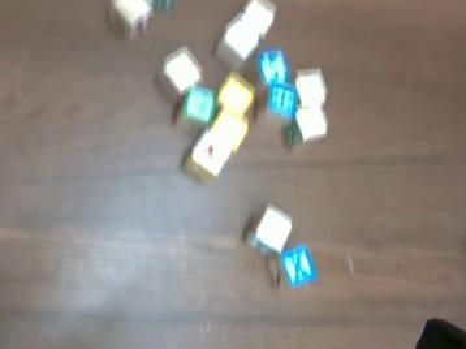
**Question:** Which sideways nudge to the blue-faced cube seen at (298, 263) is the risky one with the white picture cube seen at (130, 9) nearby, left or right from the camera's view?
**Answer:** Left.

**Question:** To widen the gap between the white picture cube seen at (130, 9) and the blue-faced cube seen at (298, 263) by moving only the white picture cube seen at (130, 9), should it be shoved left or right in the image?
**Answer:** Left.

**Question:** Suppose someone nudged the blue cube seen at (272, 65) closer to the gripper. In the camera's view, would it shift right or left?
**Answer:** Left.

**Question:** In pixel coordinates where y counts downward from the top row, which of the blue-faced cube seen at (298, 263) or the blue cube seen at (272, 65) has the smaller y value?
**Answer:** The blue cube.

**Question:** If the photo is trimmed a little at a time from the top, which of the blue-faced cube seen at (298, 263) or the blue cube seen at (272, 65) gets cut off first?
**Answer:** The blue cube.

